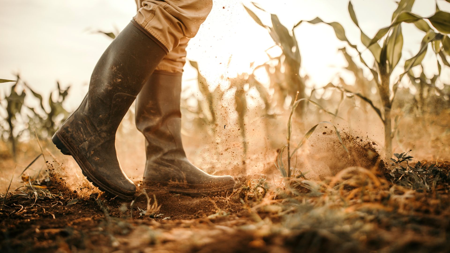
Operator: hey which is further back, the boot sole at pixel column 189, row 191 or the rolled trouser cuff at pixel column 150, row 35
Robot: the boot sole
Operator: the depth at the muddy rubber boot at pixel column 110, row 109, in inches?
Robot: 36.0 in
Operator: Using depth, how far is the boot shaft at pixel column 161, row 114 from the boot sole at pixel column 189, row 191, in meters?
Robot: 0.287 m
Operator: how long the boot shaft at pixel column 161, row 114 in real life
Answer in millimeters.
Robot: 302 mm
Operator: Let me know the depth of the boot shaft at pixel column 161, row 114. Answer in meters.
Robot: 1.083 m
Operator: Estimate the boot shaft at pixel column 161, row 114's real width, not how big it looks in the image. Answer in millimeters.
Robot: 160 mm
